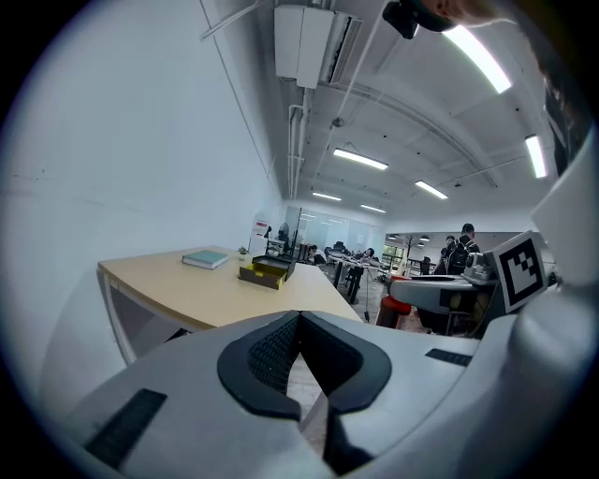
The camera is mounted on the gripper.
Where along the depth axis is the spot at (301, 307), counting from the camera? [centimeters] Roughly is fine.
48
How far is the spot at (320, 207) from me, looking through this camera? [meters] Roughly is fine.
5.23
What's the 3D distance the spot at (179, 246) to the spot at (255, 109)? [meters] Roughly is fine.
1.89
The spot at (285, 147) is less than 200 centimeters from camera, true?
no
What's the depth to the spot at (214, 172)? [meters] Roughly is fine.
1.08
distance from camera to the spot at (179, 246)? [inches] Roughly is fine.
32
